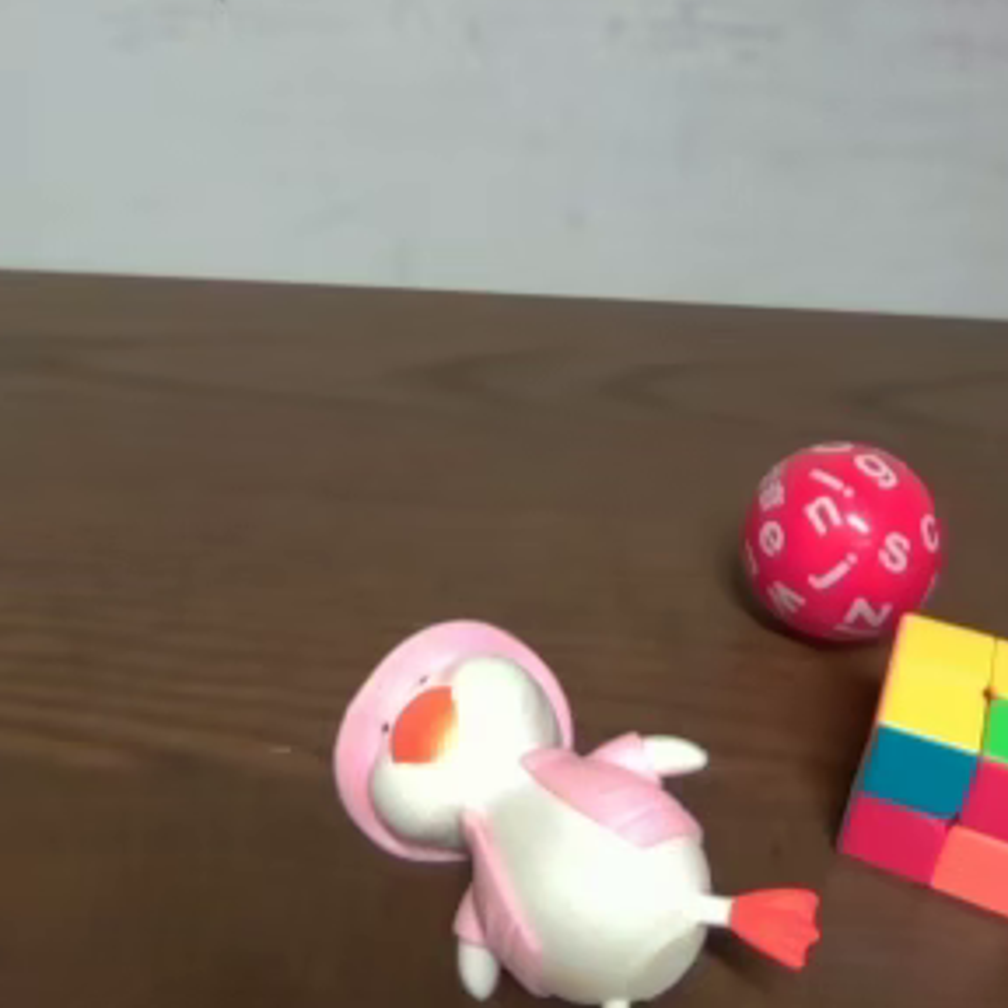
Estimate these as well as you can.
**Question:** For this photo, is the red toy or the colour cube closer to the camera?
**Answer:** the colour cube

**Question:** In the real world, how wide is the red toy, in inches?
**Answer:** 2.3 in

